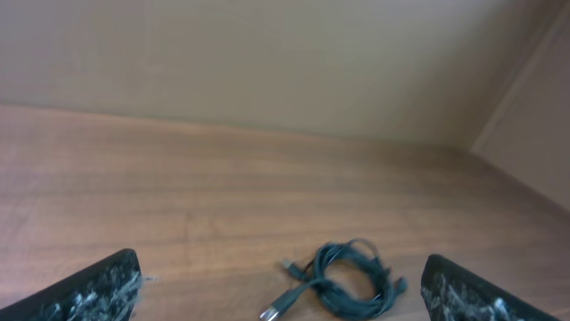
Prompt: Can you estimate how far the spot at 452,242 is from the spot at 73,45? (in cm) Leave out the unit.
Response: 70.9

Prompt: The spot at 464,173 vs the spot at 452,242: how much deeper into the scene is the first? (in cm) Leave out the unit.
Response: 30.0

Prompt: Find how much deeper the spot at 66,48 is than the spot at 163,250 in this image. (in cm) Leave out the unit.
Response: 16.5

Prompt: Which is farther from the spot the photo was taken from, the spot at 263,205 or the spot at 322,130?
Response: spot at 322,130

Prompt: what is distance of the spot at 73,45 to the camera
(in cm) Leave out the unit.
Response: 48.6

Prompt: How far is the spot at 322,130 away from the spot at 66,48? (in cm) Leave out the unit.
Response: 54.2

